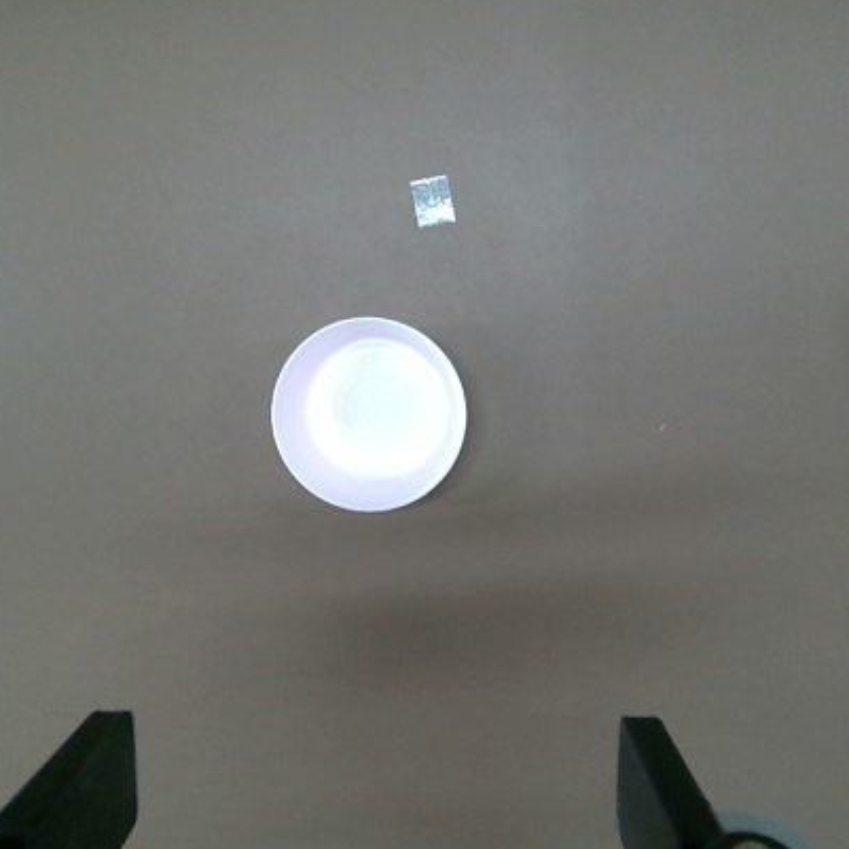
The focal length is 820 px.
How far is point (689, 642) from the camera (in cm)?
55.9
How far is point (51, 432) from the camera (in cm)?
56.3
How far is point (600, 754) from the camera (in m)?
0.57
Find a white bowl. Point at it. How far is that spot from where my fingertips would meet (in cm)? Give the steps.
Where the fingertips would meet: at (380, 732), depth: about 16.4 cm
White bowl: at (367, 407), depth: about 54.5 cm
Ahead = object depth - fingertip depth = 54.5 - 16.4 = 38.1 cm
Right of the fingertips: about -3.3 cm
Down from the fingertips: about -7.2 cm
Straight-line distance = sqrt(ahead^2 + right^2 + down^2) = sqrt(38.1^2 + (-3.3)^2 + (-7.2)^2) = 38.9 cm
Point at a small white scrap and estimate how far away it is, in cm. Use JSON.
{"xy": [432, 195], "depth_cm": 52.8}
